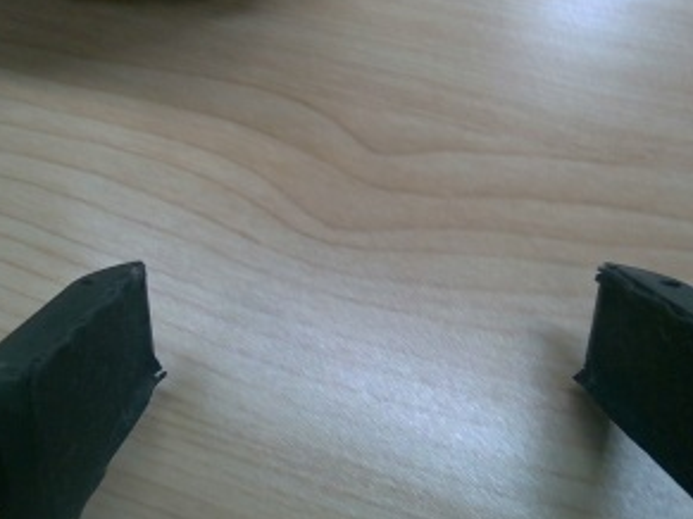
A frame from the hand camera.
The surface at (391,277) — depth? Approx. 115 millimetres
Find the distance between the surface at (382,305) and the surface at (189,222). Approx. 50 millimetres
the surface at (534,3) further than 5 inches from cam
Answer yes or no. Yes
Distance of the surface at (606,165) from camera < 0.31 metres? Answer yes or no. Yes
